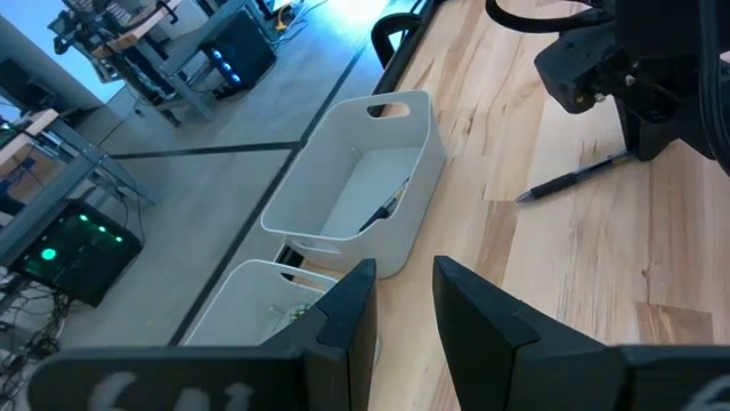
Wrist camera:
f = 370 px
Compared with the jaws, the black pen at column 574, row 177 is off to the right.
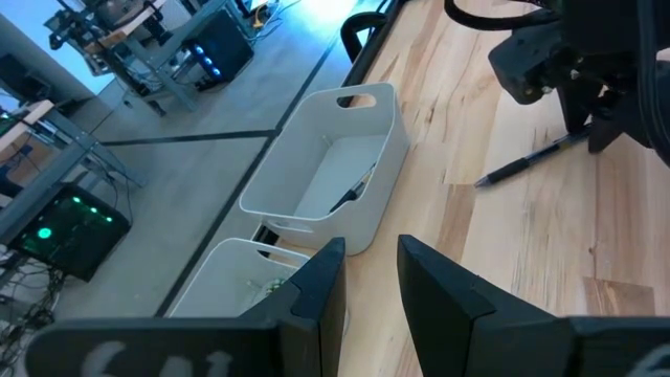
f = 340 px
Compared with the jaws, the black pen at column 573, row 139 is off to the right.
